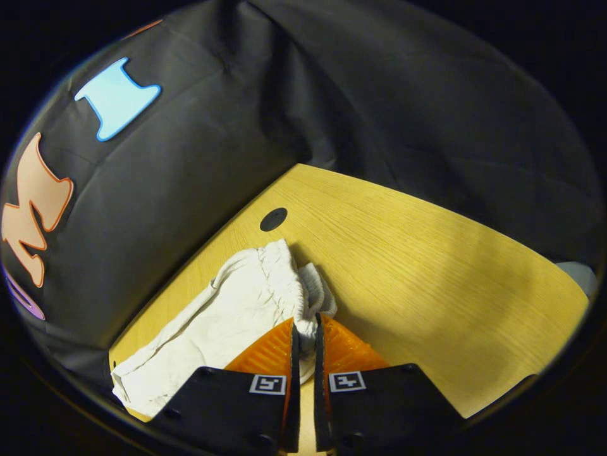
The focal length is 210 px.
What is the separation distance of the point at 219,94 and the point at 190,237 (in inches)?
14.07

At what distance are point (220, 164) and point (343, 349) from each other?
0.41 meters

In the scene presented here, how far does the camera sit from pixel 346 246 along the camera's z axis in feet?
0.73

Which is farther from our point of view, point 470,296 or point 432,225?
point 432,225

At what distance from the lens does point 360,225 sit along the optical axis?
0.771ft

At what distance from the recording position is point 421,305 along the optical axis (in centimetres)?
13.1

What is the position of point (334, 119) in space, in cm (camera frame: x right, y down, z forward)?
(7.7, -31.3, 44.1)

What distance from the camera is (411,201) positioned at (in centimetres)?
21.4

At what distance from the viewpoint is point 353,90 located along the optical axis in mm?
375

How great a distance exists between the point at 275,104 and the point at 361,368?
0.50 m

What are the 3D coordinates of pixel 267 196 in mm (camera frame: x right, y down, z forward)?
(-78, -77, 425)

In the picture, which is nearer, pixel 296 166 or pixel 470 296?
pixel 470 296

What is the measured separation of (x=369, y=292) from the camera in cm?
16.8

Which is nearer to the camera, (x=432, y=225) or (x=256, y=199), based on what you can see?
(x=432, y=225)

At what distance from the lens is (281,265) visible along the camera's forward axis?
0.20 meters

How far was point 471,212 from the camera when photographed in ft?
1.31

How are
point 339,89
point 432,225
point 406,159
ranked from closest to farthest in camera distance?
point 432,225
point 339,89
point 406,159

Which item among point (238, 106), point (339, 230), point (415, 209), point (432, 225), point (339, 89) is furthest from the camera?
point (339, 89)

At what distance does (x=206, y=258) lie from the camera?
372 mm

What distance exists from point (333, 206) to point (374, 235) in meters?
0.10

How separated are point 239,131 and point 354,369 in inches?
17.45

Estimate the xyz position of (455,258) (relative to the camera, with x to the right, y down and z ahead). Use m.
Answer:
(0.134, 0.029, 0.139)

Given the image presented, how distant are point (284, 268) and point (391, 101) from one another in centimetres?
45.6
